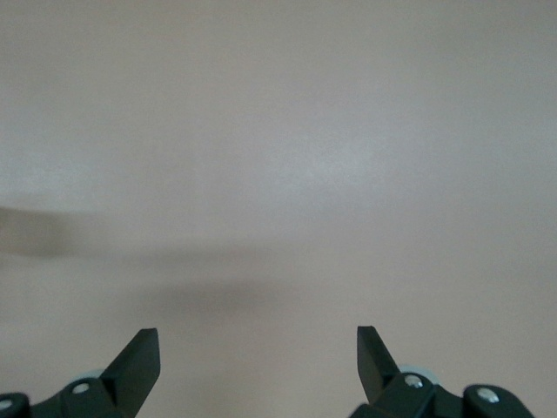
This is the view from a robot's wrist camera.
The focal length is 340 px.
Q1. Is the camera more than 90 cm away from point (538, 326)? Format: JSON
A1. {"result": false}

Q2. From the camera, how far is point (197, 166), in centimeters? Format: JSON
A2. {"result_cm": 57.8}

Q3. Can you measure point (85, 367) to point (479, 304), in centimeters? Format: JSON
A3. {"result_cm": 70.4}

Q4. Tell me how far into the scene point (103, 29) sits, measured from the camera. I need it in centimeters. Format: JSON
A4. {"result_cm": 56.9}

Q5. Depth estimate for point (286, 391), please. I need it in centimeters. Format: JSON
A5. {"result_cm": 59.3}

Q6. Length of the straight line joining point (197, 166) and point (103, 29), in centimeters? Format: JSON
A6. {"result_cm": 28.4}

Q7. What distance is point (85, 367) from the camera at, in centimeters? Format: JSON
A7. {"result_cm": 58.8}

